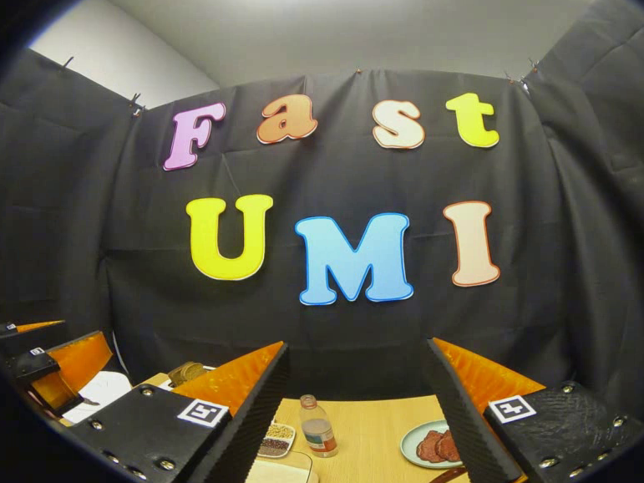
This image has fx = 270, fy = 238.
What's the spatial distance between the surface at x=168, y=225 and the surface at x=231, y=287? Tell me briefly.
It's about 352 millimeters.
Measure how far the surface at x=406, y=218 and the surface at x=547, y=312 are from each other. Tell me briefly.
Close to 633 millimeters.
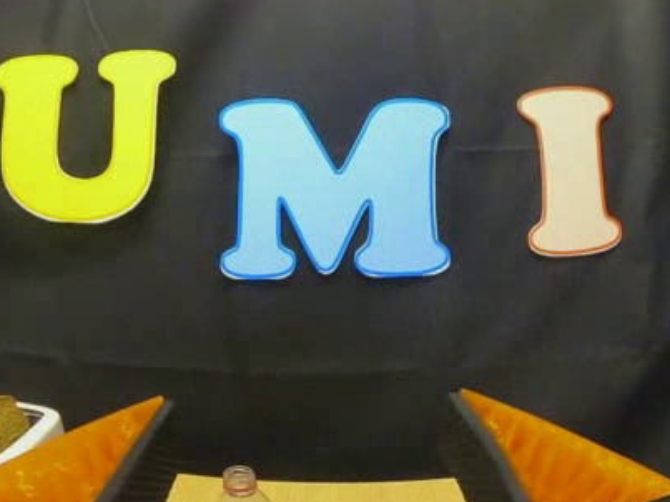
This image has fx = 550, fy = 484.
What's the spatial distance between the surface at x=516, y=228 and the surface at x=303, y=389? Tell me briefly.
It's about 435 millimeters.
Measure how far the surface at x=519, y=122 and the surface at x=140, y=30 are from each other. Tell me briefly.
Close to 638 millimeters.
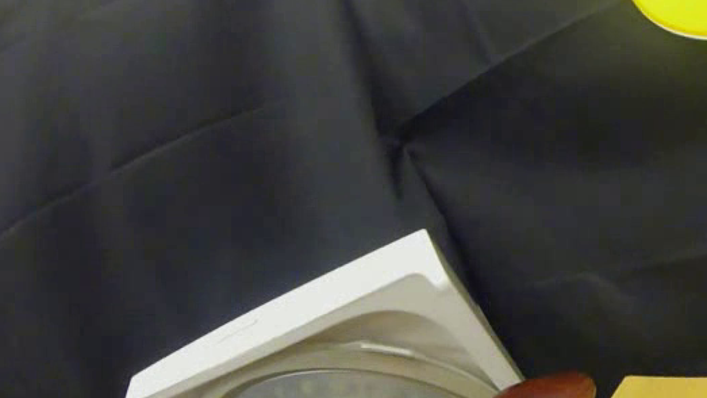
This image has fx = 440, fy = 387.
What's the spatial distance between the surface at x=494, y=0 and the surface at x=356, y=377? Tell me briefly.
It's about 540 millimeters.
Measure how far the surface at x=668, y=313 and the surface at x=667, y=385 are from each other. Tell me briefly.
Close to 115 millimeters.
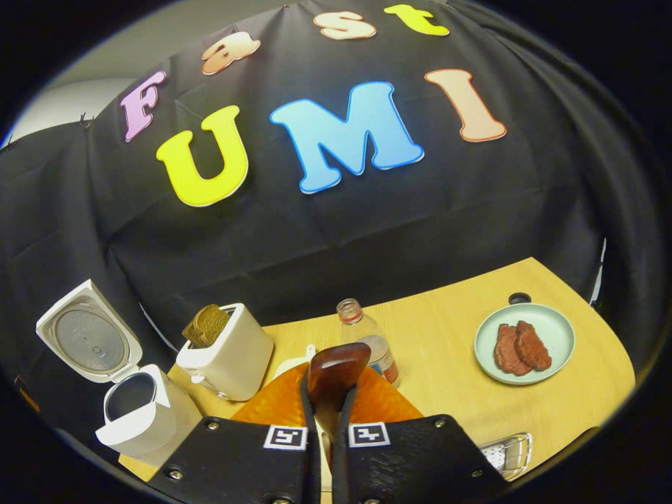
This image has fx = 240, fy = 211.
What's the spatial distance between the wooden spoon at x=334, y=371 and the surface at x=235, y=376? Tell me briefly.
It's about 410 millimeters.
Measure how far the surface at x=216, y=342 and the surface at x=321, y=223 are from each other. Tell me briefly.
Close to 426 millimeters.
